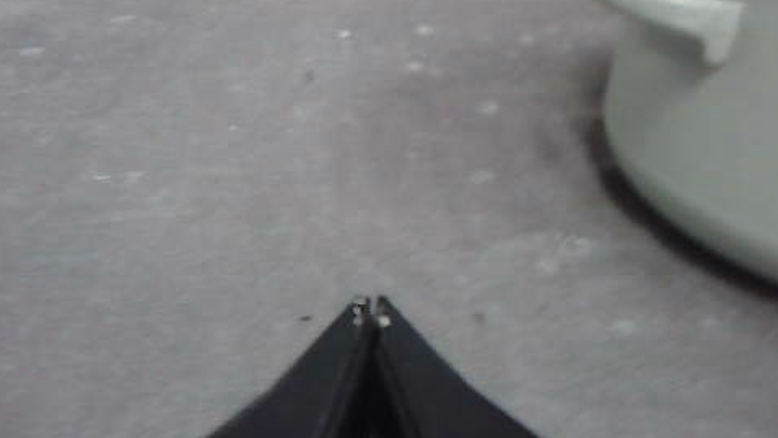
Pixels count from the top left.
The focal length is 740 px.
- How far away from the fingertips is the steamer @ [749, 124]? A rough figure will do. Tell me briefly.
- Distance from the fingertips to the steamer @ [749, 124]: 8 in.
